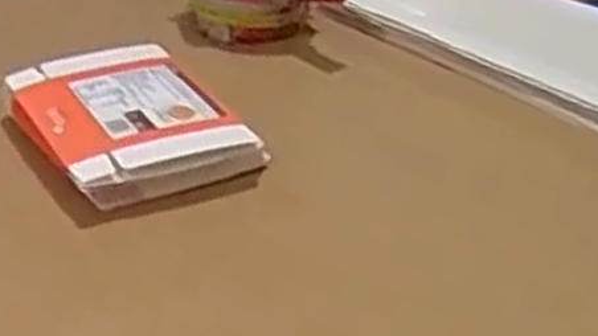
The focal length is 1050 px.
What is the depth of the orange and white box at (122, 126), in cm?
131.2
